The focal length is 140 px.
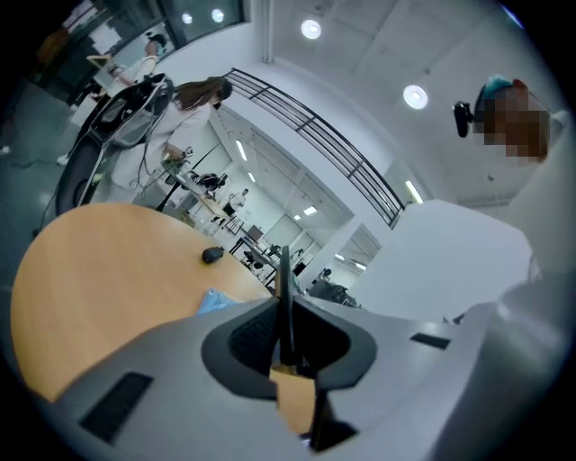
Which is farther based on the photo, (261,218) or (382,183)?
(261,218)

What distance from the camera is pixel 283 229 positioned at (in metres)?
5.200

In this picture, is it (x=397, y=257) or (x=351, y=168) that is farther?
(x=351, y=168)

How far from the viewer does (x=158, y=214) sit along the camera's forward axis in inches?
20.44

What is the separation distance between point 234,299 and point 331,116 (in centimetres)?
402.5

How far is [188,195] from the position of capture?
9.713 feet

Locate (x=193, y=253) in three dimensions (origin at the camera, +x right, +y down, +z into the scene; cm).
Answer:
(-41.7, 10.9, 54.7)

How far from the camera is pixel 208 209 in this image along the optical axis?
269.9cm

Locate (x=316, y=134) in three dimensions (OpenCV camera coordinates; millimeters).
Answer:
(685, -2113, 2618)

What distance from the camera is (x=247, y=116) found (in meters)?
2.277

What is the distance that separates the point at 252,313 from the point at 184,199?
12.685 feet

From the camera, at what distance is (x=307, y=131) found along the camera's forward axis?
8.405 feet

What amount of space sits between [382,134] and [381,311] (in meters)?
4.128

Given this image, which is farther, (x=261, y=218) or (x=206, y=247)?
(x=261, y=218)

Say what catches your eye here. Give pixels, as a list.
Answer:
- calculator [285, 298]

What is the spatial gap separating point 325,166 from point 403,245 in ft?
6.920

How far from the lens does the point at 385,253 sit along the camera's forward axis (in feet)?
7.588

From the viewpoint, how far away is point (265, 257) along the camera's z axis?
2.560 metres
